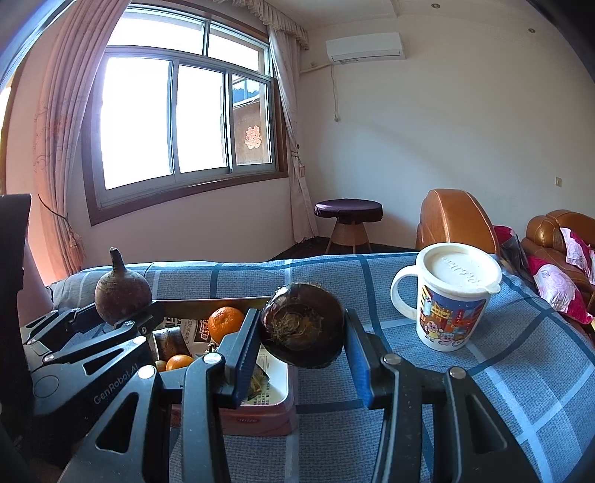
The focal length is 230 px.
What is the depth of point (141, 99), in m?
0.901
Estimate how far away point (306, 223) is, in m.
2.431
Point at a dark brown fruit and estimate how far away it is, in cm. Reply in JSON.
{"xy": [302, 325], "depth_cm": 10.2}
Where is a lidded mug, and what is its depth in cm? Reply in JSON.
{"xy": [452, 297], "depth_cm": 17.1}
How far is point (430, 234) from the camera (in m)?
1.288
